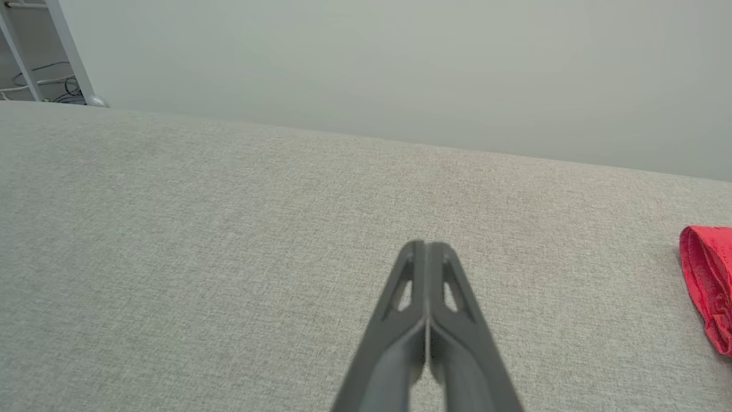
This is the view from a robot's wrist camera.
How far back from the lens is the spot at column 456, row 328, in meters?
0.076
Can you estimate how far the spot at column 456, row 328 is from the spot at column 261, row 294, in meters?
0.223
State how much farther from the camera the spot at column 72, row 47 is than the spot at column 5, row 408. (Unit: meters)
0.573
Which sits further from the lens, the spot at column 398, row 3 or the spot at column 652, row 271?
spot at column 398, row 3
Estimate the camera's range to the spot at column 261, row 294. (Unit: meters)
0.281
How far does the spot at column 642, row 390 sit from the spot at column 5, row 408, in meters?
0.333
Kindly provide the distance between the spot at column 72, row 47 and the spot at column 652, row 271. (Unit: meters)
0.934
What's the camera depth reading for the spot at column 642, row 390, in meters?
0.222
